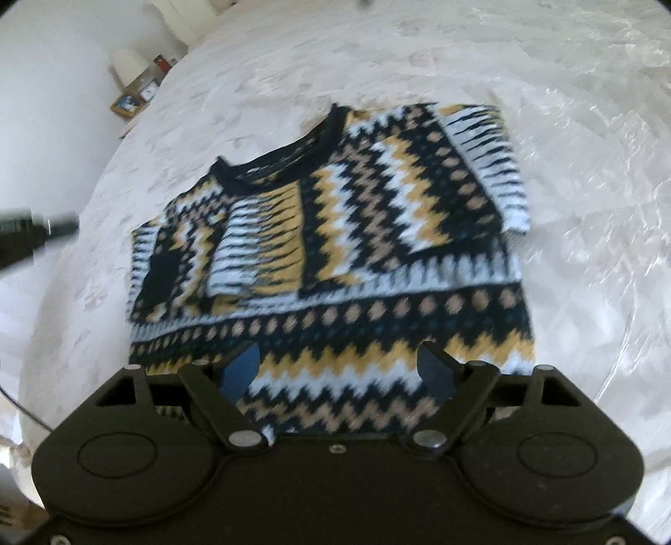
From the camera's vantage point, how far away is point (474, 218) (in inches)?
7.33

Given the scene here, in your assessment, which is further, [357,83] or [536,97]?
[357,83]

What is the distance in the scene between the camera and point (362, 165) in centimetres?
25.0

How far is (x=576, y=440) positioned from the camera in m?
0.05

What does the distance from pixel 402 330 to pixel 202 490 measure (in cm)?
15.9

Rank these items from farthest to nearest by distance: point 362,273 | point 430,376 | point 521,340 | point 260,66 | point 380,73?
point 260,66 → point 380,73 → point 362,273 → point 521,340 → point 430,376

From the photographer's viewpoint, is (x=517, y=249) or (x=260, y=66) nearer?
(x=517, y=249)

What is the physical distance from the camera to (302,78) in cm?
38.6

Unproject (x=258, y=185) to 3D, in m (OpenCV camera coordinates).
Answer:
(-0.088, -0.102, 0.312)

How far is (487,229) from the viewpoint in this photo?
17.9 centimetres

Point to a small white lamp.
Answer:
[127,65]

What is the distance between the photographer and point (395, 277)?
0.20m

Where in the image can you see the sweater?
(335, 251)

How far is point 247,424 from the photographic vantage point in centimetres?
6.2

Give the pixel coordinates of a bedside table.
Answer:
(126,129)

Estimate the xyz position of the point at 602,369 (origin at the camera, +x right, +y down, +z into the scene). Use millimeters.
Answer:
(145, 49, 123)

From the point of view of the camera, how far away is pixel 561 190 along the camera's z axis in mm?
168

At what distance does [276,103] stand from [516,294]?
39.3 cm

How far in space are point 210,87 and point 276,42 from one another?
19.1 cm

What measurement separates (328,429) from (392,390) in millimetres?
51
